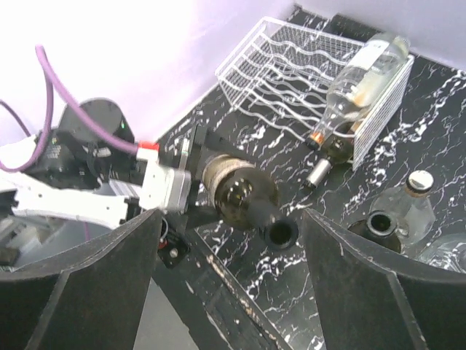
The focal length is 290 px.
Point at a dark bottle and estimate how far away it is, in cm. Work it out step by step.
Location: (243, 195)
Edge pixels: (223, 220), (276, 187)
Apparent span = √((276 − 223)² + (220 − 187)²) = 62 px
Physical span ≈ 7.0 cm
Depth = focal length × physical span / apparent span = 290 × 7.0 / 62 = 32.7 cm
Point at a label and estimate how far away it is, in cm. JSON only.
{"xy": [373, 50], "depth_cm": 51.5}
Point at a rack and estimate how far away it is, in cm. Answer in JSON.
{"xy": [277, 76], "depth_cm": 82.2}
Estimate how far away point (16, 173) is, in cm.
38.7
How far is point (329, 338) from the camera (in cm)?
10.7
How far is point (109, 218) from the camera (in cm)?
57.4
